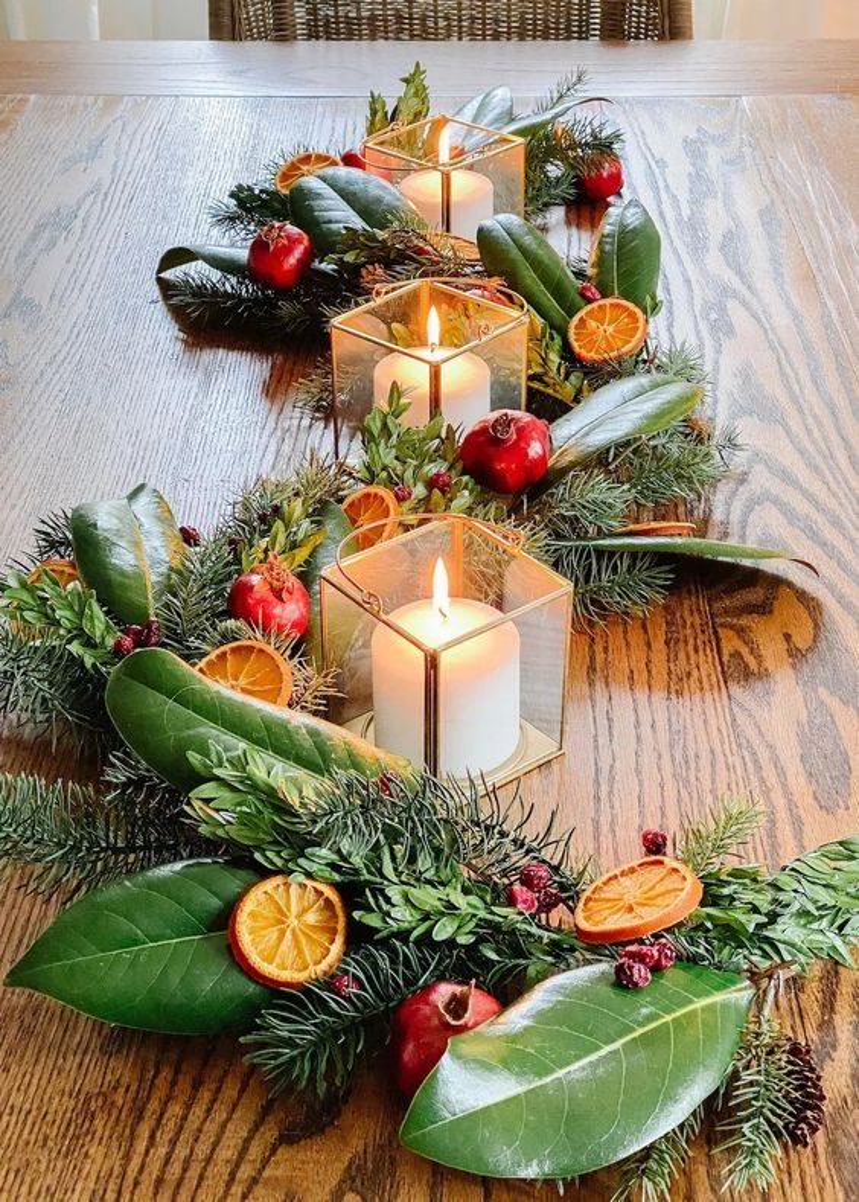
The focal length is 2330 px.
**Question:** To pick up the white pillar candle located at (x=457, y=684), how wide is it across, in cm?
**Answer:** 7.9

**Question:** how long is the thing, the white pillar candle located at (x=457, y=684)
Give it in cm.
**Answer:** 11.5

**Question:** Identify whichever of the white pillar candle located at (x=457, y=684) and the pine cone lies farther from the camera.
**Answer:** white pillar candle

**Question:** how long is the dried orange slice located at (x=637, y=901)
Give it in cm.
**Answer:** 6.1

